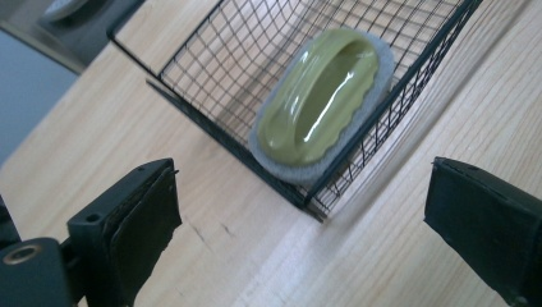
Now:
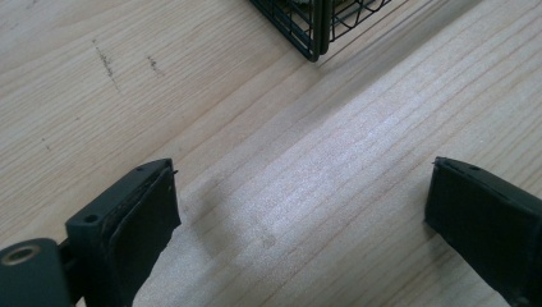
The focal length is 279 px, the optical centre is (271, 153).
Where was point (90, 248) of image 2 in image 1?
on the gripper
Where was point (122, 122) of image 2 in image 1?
[219, 271]
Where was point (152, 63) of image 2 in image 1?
[226, 228]
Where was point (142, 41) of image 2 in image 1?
[215, 214]
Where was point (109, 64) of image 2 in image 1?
[200, 233]
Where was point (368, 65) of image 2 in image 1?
[354, 211]
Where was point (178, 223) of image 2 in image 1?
on the gripper
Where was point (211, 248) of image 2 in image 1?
out of view
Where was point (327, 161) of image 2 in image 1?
[344, 279]
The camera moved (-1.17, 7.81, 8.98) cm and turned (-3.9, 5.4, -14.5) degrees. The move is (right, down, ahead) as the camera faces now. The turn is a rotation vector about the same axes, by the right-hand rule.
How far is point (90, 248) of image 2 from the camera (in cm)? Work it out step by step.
In image 1: it moves with the camera, so can't triangulate
Estimated depth ≈ 5.7 cm
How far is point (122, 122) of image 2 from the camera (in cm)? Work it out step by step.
In image 1: (219, 271)
Lens distortion: small
Without the rotation = (219, 271) rotated by (3.9, -5.4, 14.5) degrees = (167, 232)
Parallax in y = 232 − 122 = 110 px
Pixels from centre = 232 − 153 = 79 px
Depth = (focal length × move down − pixels from centre × move ahead) / parallax = (279 × 7.81 − 79 × 8.98) / 110 = (2178.99 − 709.42) / 110 = 1469.57 / 110 = 13.4 cm
